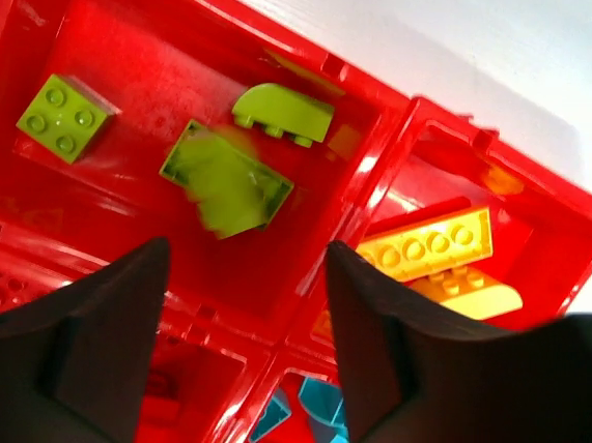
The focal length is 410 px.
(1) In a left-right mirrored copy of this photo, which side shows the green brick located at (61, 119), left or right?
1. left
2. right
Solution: 2
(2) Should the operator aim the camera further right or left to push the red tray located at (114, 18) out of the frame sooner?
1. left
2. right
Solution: 2
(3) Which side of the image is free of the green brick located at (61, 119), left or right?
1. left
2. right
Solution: 2
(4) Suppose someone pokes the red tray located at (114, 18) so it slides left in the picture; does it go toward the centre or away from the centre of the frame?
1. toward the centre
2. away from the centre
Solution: 2
